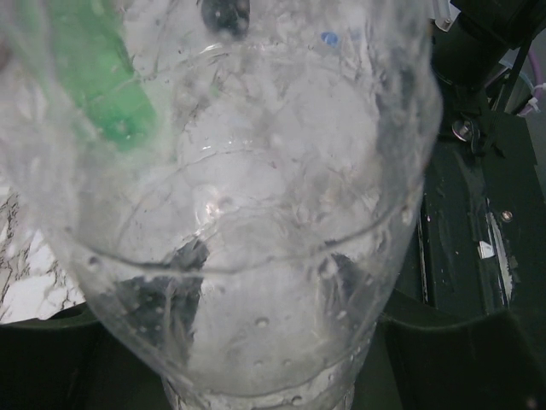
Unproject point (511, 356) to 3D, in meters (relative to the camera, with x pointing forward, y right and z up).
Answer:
(0.034, 0.025, -0.015)

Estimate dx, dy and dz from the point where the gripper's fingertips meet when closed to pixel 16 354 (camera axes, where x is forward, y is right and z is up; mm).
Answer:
(-102, -31, -2)

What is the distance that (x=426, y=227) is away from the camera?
29.9 cm

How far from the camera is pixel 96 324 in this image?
68 millimetres

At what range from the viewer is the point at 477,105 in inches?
14.32

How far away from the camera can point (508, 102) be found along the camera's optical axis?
38.3 centimetres

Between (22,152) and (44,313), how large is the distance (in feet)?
0.811

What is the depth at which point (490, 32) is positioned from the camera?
0.311 m

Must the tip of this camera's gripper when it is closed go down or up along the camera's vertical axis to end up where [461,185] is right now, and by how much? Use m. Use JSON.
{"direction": "up", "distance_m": 0.041}

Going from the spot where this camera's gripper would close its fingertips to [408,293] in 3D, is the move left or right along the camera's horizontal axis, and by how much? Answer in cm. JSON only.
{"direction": "right", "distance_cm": 11.5}

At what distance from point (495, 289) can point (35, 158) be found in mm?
488

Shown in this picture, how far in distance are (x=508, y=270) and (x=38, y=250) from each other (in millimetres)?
376

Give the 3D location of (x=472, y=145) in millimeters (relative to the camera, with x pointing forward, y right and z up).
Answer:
(340, 202, 65)

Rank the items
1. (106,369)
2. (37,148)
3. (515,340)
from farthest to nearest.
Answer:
(37,148) → (106,369) → (515,340)

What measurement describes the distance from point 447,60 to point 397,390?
392mm

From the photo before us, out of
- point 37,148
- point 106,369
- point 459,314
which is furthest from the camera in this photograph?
point 37,148

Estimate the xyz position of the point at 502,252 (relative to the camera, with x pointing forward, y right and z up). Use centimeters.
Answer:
(28.9, 19.9, -3.8)

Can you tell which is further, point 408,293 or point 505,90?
point 505,90

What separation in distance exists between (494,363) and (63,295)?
0.266 meters

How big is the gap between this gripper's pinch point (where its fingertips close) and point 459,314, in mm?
201

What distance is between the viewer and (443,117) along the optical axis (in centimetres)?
35.6

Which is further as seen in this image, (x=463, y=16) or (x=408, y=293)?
(x=463, y=16)

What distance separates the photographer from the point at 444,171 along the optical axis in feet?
1.082

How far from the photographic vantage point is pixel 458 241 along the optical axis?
294mm

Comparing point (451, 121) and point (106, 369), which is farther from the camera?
point (451, 121)

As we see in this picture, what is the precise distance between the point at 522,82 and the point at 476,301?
298 mm

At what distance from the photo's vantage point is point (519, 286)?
275 millimetres
